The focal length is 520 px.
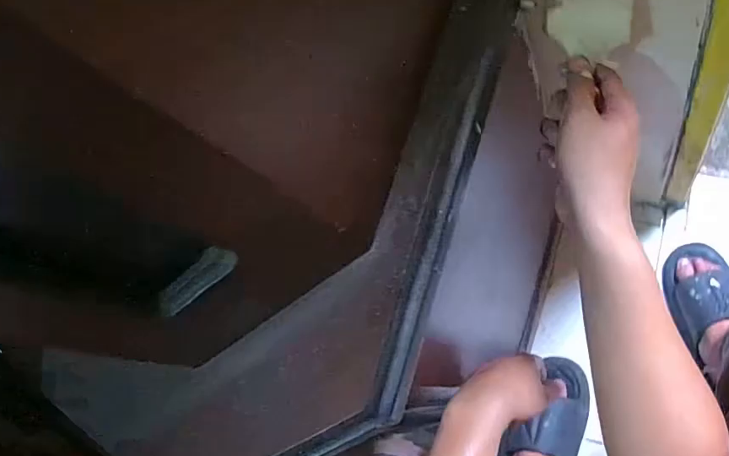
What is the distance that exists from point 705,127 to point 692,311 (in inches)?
12.73

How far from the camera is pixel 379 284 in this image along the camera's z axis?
278 millimetres

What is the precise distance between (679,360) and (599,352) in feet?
0.202

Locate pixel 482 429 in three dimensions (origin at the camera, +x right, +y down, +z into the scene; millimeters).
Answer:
(92, 161, 385)

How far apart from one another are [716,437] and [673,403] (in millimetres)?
53

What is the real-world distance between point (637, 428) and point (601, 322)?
8.9 centimetres

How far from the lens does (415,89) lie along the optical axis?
0.301m

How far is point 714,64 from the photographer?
415mm

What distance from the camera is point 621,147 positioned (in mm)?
318

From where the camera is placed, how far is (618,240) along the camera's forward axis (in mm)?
319

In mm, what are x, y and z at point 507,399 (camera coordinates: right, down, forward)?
(117, 144, 406)

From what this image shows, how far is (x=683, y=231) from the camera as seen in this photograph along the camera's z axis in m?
0.803

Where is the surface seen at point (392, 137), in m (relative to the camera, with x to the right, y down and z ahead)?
(0.015, -0.052, 0.296)

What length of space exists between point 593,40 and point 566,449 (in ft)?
2.154

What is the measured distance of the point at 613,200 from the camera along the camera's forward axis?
322 mm

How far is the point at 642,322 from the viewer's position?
317 millimetres

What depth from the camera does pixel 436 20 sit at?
0.307 meters
